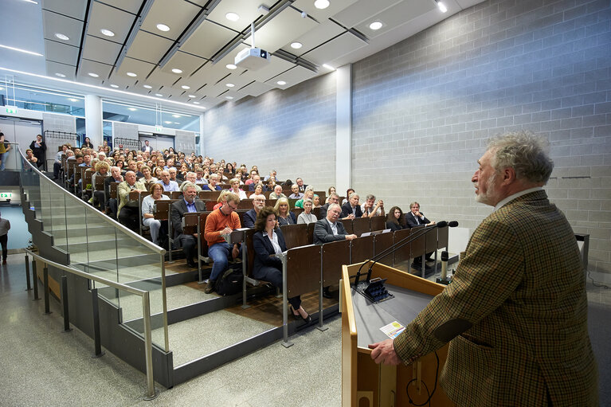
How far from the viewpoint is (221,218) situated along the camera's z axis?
11.6 ft

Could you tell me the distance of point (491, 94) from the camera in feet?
17.9

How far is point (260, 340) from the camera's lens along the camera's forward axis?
2559 mm

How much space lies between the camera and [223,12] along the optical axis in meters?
5.12

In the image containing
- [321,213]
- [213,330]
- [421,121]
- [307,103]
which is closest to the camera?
[213,330]

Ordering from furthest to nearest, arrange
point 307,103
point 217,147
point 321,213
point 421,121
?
point 217,147
point 307,103
point 421,121
point 321,213

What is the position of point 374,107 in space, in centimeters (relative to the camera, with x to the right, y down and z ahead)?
(173, -241, 728)

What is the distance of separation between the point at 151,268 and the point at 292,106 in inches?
327

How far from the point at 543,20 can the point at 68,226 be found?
768 centimetres

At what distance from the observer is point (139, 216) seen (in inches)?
169

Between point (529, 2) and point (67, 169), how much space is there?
9.84 metres

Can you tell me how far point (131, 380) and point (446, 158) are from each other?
619cm

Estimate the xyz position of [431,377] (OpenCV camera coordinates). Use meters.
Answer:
(0.59, 0.81, 1.35)

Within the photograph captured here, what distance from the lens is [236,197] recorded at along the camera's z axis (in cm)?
357

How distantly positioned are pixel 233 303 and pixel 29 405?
5.54ft

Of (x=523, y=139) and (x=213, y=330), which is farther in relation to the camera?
(x=213, y=330)

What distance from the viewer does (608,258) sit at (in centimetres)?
437

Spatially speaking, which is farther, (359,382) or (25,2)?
(25,2)

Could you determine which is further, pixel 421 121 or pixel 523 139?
pixel 421 121

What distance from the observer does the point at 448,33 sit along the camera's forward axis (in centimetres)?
600

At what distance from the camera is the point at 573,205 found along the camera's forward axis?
15.3 feet

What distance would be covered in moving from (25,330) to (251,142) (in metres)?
8.88

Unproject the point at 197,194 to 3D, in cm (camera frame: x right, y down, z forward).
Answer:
(-192, -16, 520)
